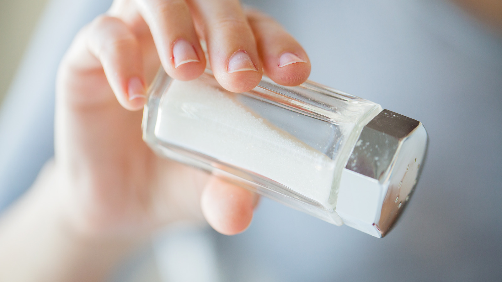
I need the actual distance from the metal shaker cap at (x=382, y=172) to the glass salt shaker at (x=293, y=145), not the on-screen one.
It's about 3.1 cm.
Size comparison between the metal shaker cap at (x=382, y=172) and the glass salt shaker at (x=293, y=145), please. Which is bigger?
my pick is the glass salt shaker
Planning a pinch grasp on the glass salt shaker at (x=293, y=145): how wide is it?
About 4.2 cm, judging by the image.
